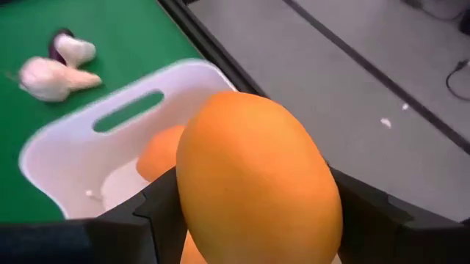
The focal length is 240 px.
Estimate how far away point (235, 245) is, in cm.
6.9
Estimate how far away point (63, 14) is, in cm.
32.2
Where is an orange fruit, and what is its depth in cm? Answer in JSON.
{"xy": [256, 182], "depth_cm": 6.7}
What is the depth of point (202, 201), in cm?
7.3
